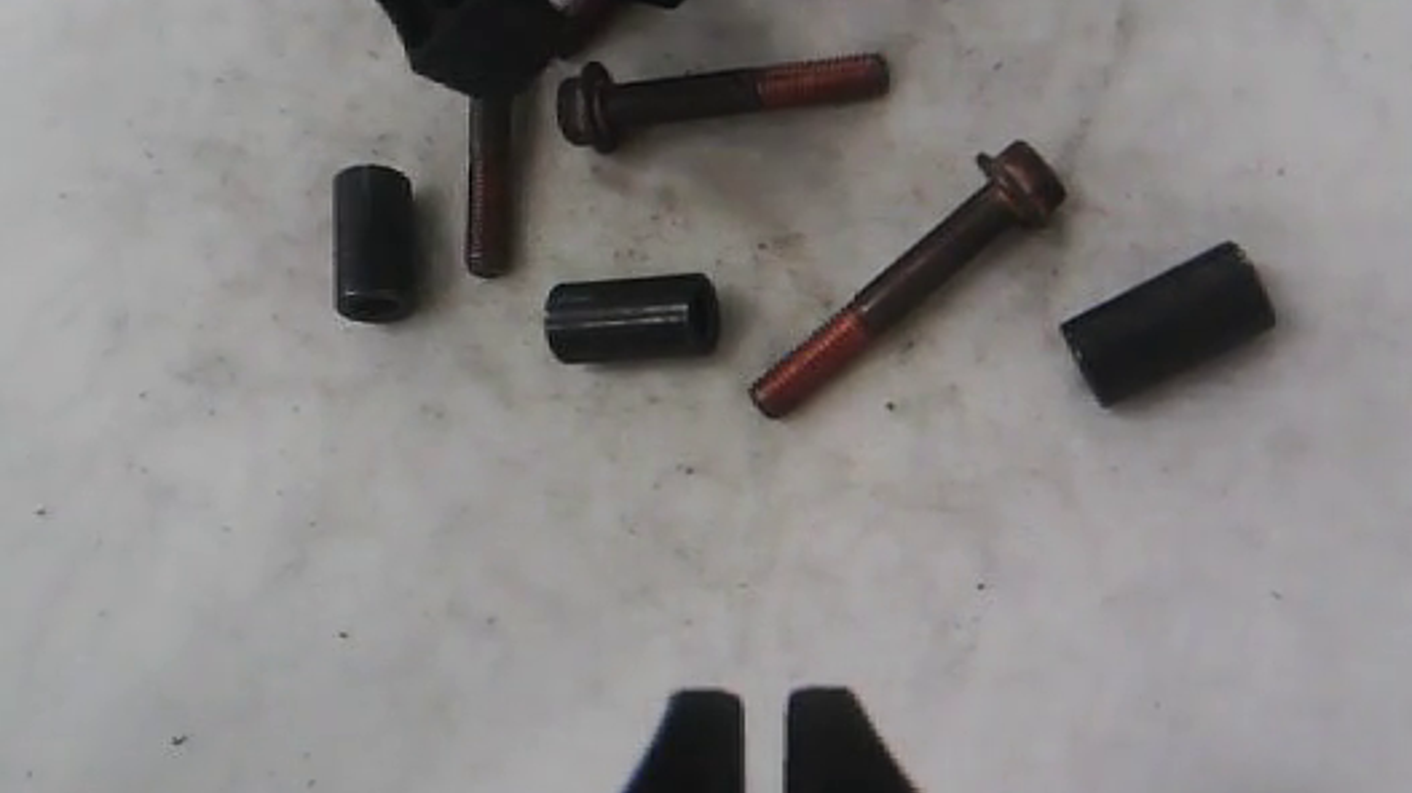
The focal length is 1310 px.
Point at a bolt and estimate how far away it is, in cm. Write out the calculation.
Location: (909, 279)
Edges: (792, 410), (1044, 158)
Span in the image = √((1044 - 792)² + (410 - 158)²) = 356 px
Physical span ≈ 7.1 cm
Depth = focal length × physical span / span in the image = 1310 × 7.1 / 356 = 26.1 cm
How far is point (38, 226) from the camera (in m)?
0.369
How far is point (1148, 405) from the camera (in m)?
0.250
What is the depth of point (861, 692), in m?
0.254
